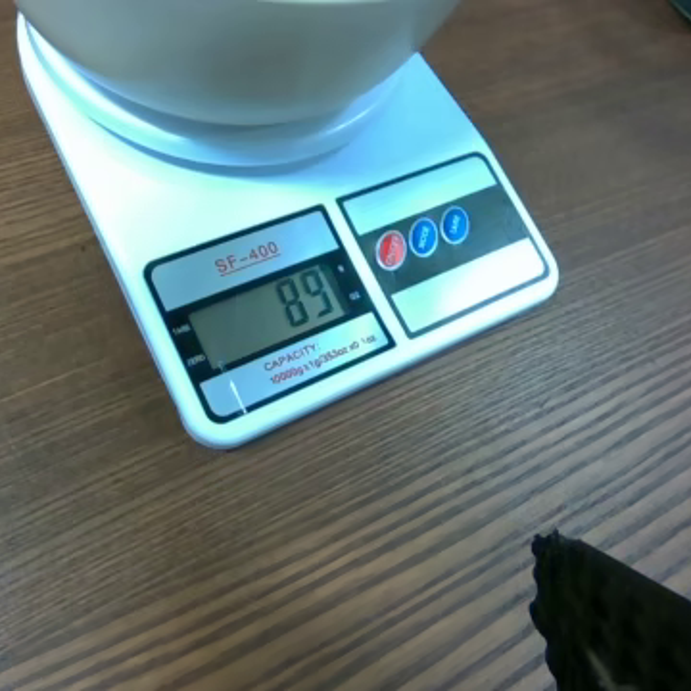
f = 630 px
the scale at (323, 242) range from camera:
21 centimeters.
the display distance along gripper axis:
12 centimeters.
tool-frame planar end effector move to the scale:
Right: 2 centimeters, then up: 1 centimeter.
